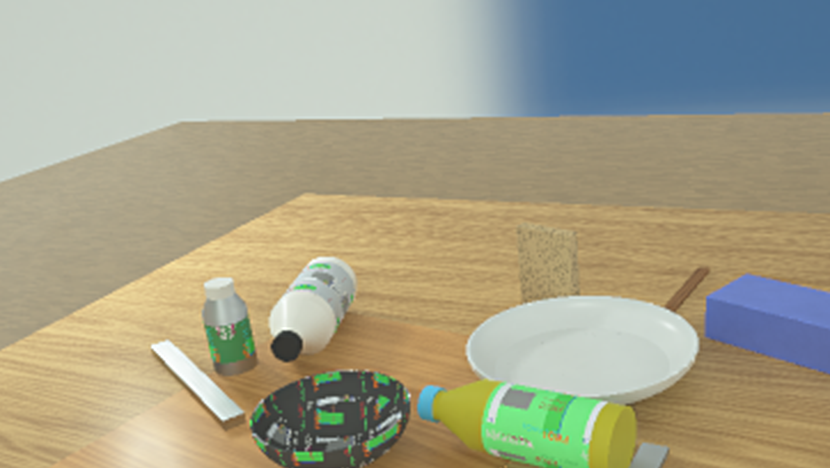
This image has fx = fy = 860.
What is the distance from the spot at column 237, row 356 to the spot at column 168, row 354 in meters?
0.098

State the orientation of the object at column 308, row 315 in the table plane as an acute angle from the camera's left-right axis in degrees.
80

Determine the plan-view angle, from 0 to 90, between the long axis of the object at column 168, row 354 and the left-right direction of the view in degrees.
57

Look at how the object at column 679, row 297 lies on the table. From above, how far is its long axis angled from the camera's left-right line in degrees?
56

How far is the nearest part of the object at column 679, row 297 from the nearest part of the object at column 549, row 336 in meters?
0.018

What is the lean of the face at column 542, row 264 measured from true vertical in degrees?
0

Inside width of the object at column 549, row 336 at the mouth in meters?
0.211

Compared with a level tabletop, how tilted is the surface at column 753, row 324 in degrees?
90

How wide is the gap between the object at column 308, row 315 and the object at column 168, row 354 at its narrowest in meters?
0.062

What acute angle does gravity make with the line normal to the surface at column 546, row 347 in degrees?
0

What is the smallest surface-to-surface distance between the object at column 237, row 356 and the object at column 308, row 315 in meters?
0.019

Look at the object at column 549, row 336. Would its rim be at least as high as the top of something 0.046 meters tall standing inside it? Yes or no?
no

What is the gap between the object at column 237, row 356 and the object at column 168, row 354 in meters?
0.016

